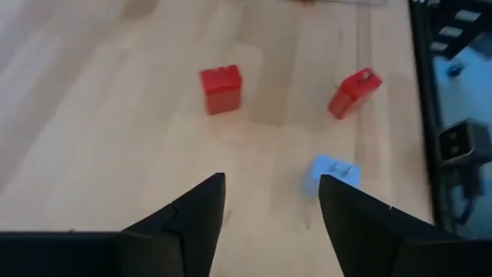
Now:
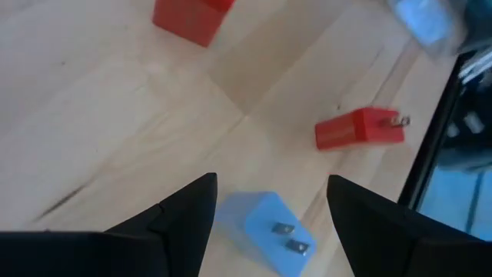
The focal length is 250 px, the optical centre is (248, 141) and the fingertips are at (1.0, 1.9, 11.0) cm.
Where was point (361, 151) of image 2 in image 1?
[368, 102]
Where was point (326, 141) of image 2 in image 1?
[339, 111]
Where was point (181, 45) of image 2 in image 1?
[228, 116]
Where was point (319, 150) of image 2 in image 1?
[340, 118]
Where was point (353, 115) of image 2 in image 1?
[341, 88]
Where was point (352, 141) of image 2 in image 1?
[351, 102]
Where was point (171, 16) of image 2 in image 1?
[217, 105]
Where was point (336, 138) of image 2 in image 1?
[342, 107]
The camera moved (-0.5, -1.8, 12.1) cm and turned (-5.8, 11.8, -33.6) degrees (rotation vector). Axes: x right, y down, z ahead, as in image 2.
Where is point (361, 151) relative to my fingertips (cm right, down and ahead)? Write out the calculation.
Same point in image 1: (368, 102)
Lens distortion: small
With the camera's turn undone = (368, 102) rotated by (5.8, -11.8, 33.6) degrees = (321, 135)
Shift in x = 321 − 361 = -40 px
Pixels from centre = 321 − 248 = 73 px
Depth = (focal length × move right − pixels from centre × move ahead) ÷ shift = (250 × (-0.5) − 73 × 12.1) ÷ (-40) = (-125 − 883.3) ÷ (-40) = -1008.3 ÷ (-40) = 25.2 cm
Right of the camera = (x − centre x) × depth ÷ focal length = (361 − 248) × 25.2 ÷ 250 = 11.4 cm
Down from the camera = (y − centre y) × depth ÷ focal length = (151 − 141) × 25.2 ÷ 250 = 1.0 cm
From the fingertips = (right, down, depth) − fingertips = (11.4, 1.0, 25.2) − (1.0, 1.9, 11.0) = (10.4, -0.9, 14.2) cm
Between the fingers? no
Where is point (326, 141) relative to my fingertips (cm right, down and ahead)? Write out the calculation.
Same point in image 1: (339, 111)
Lens distortion: small
With the camera's turn undone = (339, 111) rotated by (5.8, -11.8, 33.6) degrees = (295, 128)
Shift in x = 295 − 326 = -31 px
Pixels from centre = 295 − 248 = 47 px
Depth = (focal length × move right − pixels from centre × move ahead) ÷ shift = (250 × (-0.5) − 47 × 12.1) ÷ (-31) = (-125 − 568.7) ÷ (-31) = -693.7 ÷ (-31) = 22.4 cm
Right of the camera = (x − centre x) × depth ÷ focal length = (326 − 248) × 22.4 ÷ 250 = 7.0 cm
Down from the camera = (y − centre y) × depth ÷ focal length = (141 − 141) × 22.4 ÷ 250 = 0.0 cm
From the fingertips = (right, down, depth) − fingertips = (7.0, 0.0, 22.4) − (1.0, 1.9, 11.0) = (6.0, -1.9, 11.4) cm
Between the fingers? no
